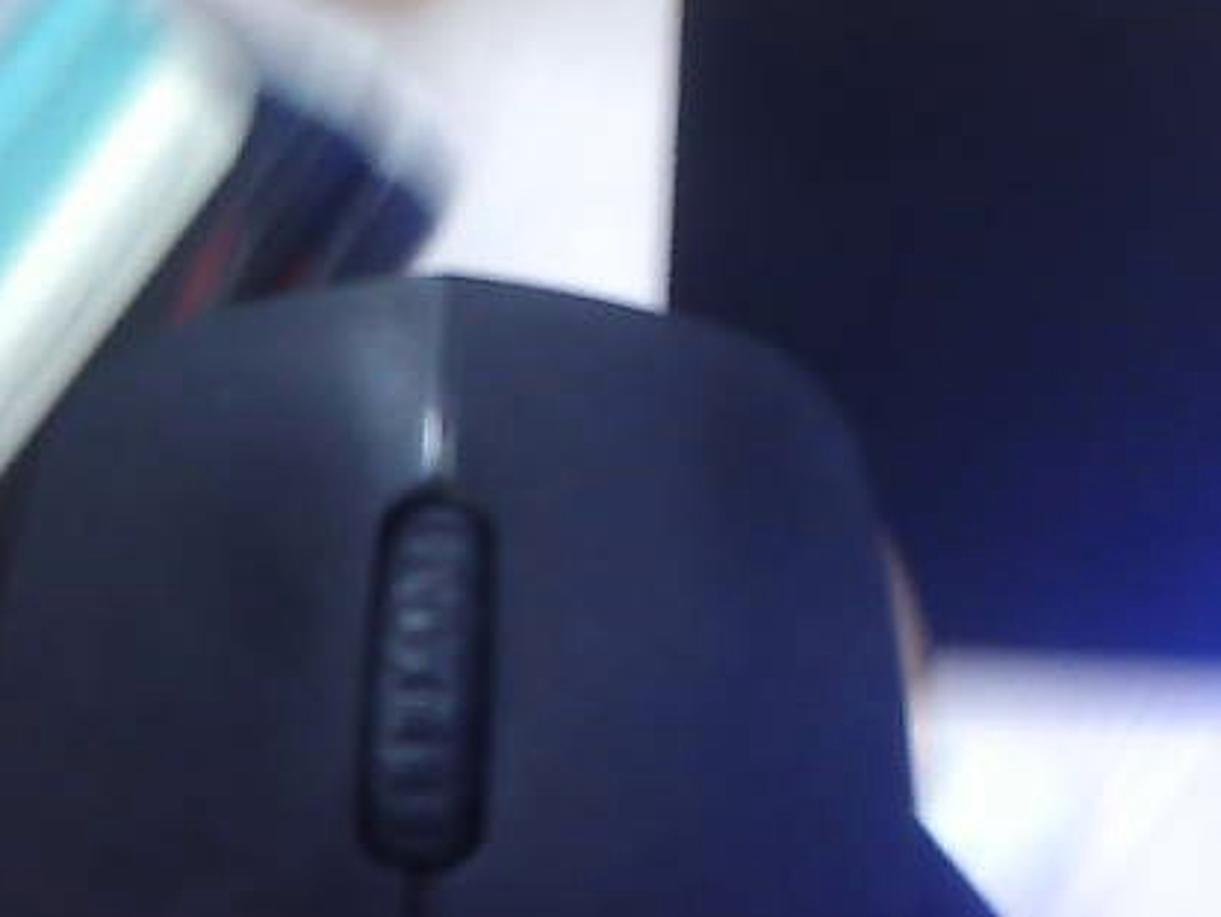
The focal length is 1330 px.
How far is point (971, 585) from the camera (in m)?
0.314
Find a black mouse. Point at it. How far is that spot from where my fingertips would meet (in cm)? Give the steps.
Where the fingertips would meet: pixel (454, 817), depth ~ 9.5 cm
Black mouse: pixel (458, 635), depth ~ 7.5 cm
Forward = object depth - fingertip depth = 7.5 - 9.5 = -2.0 cm
Right of the fingertips ~ 0.2 cm
Down from the fingertips ~ -1.8 cm
Total distance = sqrt(forward**2 + right**2 + down**2) = sqrt((-2.0)**2 + 0.2**2 + (-1.8)**2) = 2.7 cm
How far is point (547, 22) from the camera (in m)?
0.391
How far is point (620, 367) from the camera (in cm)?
8.4
